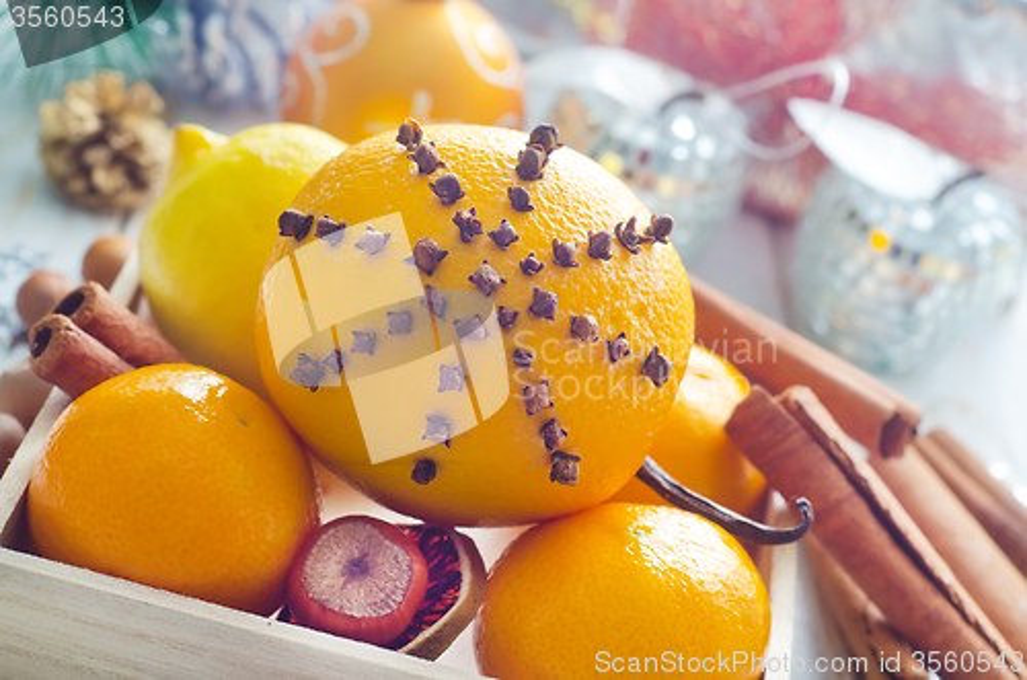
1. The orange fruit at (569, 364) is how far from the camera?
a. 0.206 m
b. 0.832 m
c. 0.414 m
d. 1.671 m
a
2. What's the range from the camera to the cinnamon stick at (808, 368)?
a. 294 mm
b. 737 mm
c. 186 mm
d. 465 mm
a
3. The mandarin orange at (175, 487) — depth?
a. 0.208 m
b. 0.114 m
a
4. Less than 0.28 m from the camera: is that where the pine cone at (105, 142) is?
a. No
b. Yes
a
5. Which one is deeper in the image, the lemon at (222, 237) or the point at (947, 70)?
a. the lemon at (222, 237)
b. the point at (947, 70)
b
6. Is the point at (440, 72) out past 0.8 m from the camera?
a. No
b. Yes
a
